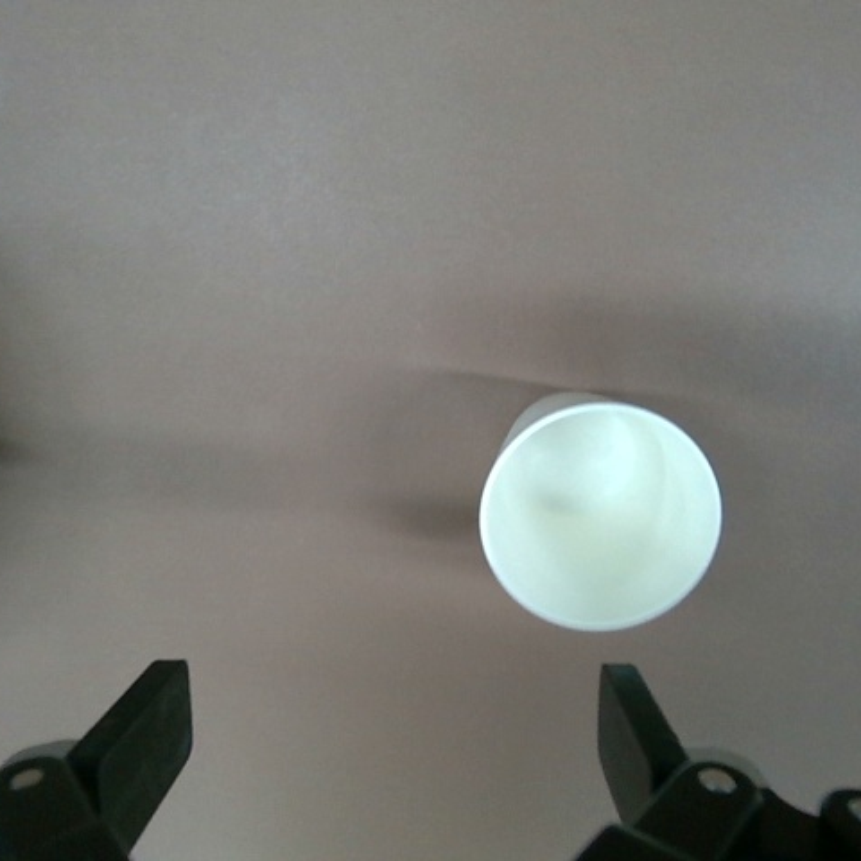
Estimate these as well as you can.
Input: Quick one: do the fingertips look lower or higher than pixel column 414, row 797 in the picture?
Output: higher
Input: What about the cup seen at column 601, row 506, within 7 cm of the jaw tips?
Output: no
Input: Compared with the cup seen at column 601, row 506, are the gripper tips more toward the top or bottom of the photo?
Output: bottom
